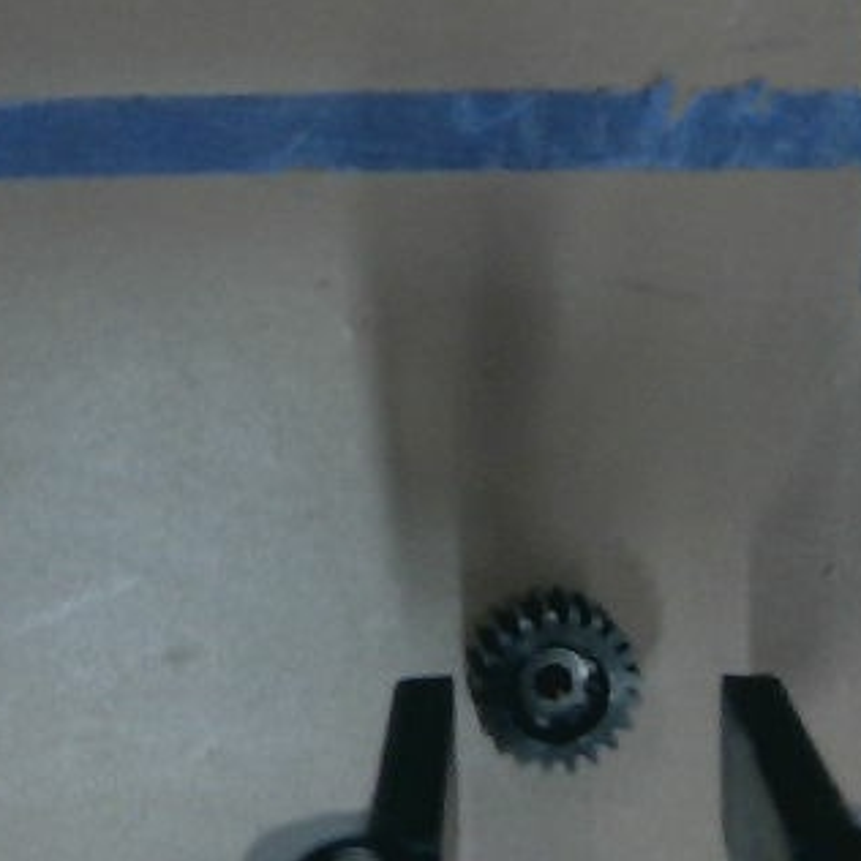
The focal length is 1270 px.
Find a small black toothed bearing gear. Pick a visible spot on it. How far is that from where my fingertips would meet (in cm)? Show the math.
Where the fingertips would meet: at (586, 753), depth ≈ 16.0 cm
Small black toothed bearing gear: at (551, 663), depth ≈ 16.8 cm
Ahead = object depth - fingertip depth = 16.8 - 16.0 = 0.8 cm
Right of the fingertips ≈ -0.4 cm
Down from the fingertips ≈ -0.9 cm
Distance = sqrt(ahead^2 + right^2 + down^2) = sqrt(0.8^2 + (-0.4)^2 + (-0.9)^2) = 1.3 cm
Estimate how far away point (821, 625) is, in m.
0.17
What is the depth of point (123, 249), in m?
0.16
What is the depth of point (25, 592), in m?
0.17
